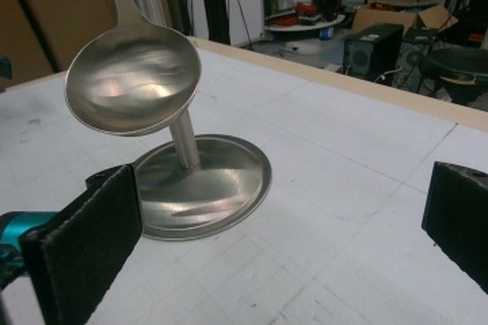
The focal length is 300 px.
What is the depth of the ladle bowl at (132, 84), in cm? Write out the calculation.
True size ≈ 8.8 cm
Opposite edges: (97, 129), (169, 29)
Size in pixels = √((169 − 97)² + (129 − 29)²) = 123 px
Depth = focal length × true size ÷ size in pixels = 300 × 8.8 ÷ 123 = 21.5 cm
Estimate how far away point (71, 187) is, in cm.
28.7
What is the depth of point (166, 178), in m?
0.272
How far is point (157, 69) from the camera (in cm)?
22.2
